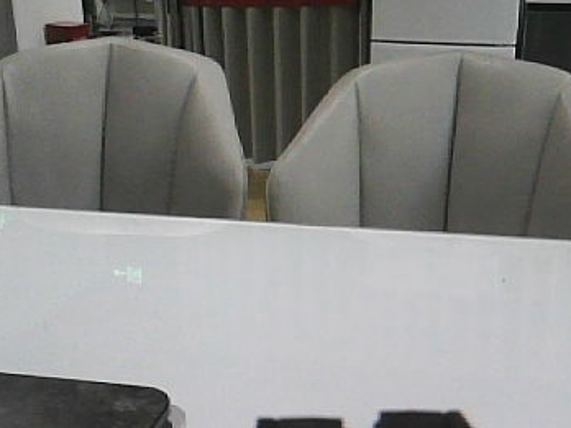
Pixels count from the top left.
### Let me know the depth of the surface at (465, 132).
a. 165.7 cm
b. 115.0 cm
b

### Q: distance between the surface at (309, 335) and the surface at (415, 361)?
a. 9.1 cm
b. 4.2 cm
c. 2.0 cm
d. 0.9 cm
a

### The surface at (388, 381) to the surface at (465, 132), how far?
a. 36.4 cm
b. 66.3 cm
b

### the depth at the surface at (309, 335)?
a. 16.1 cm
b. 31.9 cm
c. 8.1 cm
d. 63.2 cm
d

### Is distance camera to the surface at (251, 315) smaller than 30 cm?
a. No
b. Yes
a

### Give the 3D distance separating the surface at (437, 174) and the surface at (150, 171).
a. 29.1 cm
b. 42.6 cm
b

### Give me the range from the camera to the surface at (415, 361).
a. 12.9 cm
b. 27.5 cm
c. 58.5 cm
c

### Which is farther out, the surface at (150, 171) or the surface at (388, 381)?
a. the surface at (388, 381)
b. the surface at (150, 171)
b

